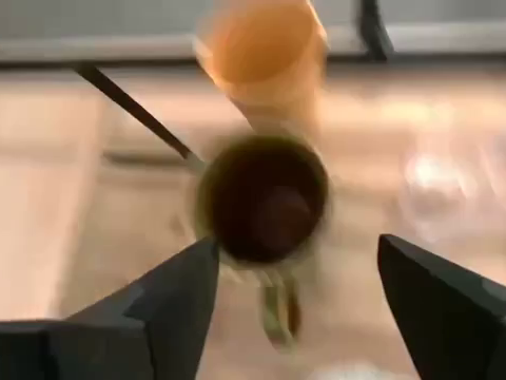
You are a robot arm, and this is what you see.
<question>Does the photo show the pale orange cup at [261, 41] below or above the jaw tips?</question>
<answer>above</answer>
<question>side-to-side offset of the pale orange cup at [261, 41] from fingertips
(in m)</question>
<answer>0.017 meters to the left</answer>
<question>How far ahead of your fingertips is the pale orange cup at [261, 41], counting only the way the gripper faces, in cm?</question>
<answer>17.9 centimeters</answer>
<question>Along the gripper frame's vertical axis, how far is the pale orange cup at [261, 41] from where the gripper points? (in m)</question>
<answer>0.070 meters up</answer>
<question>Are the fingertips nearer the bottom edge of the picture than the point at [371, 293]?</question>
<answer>no</answer>
